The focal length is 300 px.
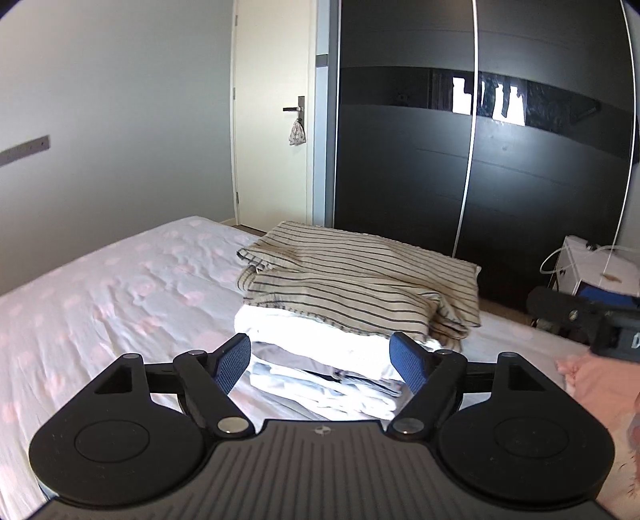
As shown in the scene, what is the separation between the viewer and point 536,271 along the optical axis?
1263mm

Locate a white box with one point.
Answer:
[596,268]

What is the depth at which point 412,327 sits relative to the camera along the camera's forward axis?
28.2cm

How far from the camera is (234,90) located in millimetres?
1980

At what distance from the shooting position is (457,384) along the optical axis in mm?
78

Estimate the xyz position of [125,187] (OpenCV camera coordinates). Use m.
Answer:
(-1.305, -0.529, 1.609)

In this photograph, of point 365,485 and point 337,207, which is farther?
point 337,207

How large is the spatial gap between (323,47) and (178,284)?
1583 millimetres

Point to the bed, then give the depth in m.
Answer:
[100,304], 0.680 m

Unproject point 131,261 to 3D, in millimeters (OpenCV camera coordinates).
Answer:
(-692, -23, 920)

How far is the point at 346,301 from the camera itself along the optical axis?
335 millimetres

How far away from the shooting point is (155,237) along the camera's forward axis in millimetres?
1117

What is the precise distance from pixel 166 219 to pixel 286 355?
1.96 m

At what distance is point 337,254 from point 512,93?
1.33 m

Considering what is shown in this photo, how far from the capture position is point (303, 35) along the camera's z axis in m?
1.48

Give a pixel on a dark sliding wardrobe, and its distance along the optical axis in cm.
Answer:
[500, 168], 120.9 cm

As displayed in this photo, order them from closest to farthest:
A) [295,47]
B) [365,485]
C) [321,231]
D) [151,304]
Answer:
[365,485], [321,231], [151,304], [295,47]

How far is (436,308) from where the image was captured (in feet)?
1.06

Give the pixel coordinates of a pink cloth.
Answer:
(596,384)

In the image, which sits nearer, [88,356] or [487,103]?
[88,356]

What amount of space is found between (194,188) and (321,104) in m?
1.13

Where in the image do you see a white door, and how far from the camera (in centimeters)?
(276, 120), 186.9 centimeters
